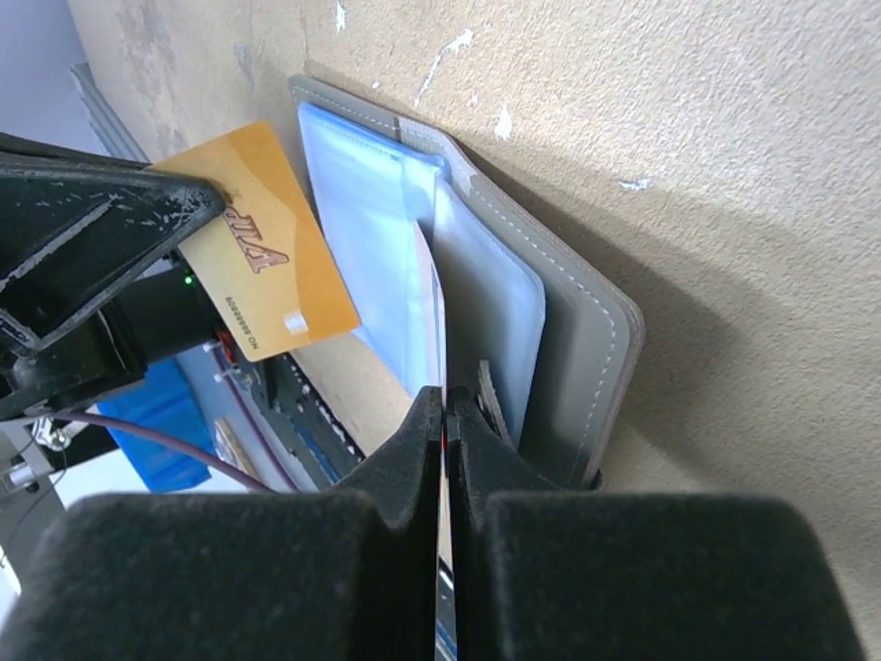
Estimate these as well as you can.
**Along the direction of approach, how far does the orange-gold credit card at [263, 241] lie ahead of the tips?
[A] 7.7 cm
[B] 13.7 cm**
[A]

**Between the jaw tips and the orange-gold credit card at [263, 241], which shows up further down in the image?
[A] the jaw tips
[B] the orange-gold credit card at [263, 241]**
[A]

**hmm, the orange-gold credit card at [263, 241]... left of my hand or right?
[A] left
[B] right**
[A]

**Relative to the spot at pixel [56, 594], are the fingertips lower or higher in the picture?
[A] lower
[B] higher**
[B]

